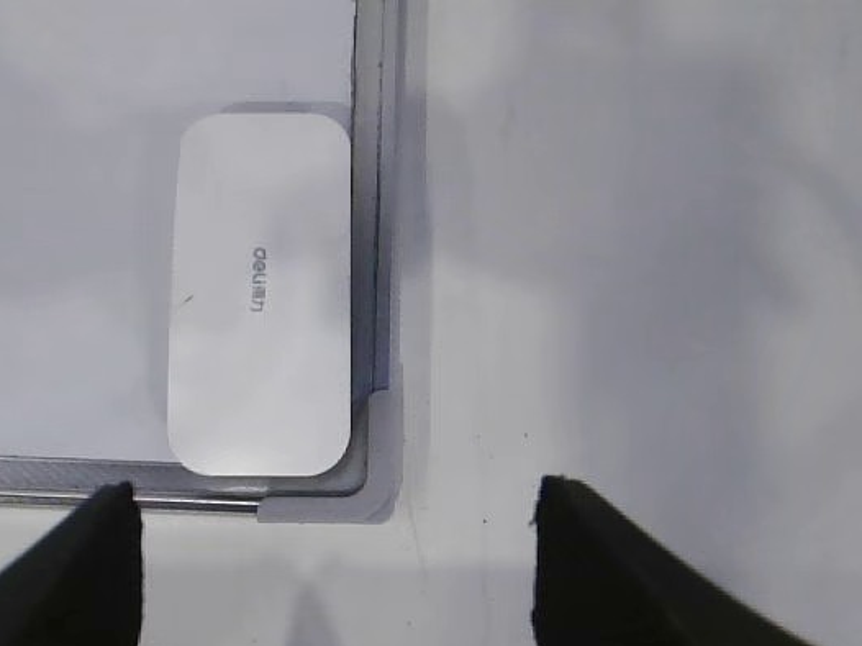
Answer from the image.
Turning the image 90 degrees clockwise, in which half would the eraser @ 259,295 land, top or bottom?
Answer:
Top
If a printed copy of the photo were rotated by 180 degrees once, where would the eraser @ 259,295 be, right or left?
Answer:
Right
